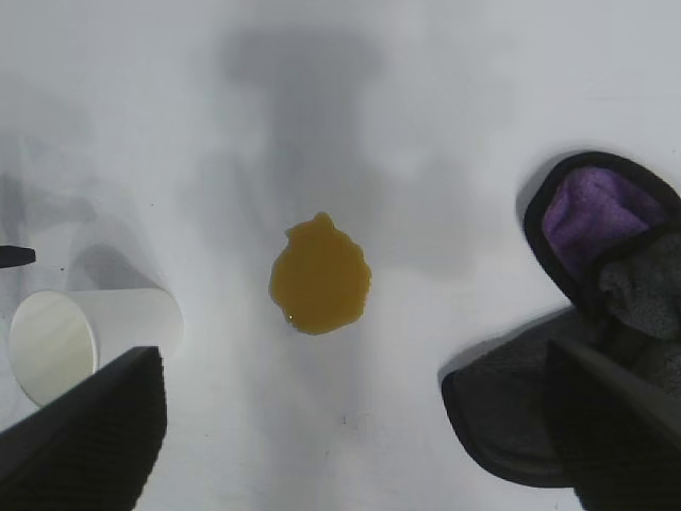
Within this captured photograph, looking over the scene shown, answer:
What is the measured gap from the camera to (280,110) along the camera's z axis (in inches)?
12.94

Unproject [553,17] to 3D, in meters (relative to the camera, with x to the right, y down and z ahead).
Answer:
(0.102, -0.110, 0.269)

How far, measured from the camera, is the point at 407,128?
0.30 m

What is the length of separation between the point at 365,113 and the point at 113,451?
9.72 inches

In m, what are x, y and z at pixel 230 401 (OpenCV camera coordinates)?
(-0.071, 0.099, 0.342)

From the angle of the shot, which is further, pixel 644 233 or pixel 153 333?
pixel 153 333

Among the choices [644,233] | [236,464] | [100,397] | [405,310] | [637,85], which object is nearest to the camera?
[100,397]

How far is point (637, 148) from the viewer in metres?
0.25

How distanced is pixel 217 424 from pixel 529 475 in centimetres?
18.8

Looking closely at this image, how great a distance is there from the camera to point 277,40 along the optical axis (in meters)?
0.33

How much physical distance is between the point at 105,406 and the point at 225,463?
28.1 cm

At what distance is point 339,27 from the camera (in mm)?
314

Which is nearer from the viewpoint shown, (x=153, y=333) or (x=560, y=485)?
(x=560, y=485)

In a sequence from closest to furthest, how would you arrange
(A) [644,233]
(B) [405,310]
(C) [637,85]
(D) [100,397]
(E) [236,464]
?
(D) [100,397]
(A) [644,233]
(C) [637,85]
(B) [405,310]
(E) [236,464]

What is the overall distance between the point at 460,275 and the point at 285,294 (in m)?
0.10

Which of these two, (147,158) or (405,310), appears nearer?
(405,310)

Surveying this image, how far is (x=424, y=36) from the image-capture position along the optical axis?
0.29 meters

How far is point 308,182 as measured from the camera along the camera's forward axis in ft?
1.05

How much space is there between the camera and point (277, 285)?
328mm

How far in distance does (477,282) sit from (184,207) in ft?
0.63

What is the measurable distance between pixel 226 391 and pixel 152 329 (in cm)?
6.0

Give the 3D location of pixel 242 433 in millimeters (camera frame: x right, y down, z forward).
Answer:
(-63, 117, 339)

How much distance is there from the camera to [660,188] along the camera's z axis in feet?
0.78
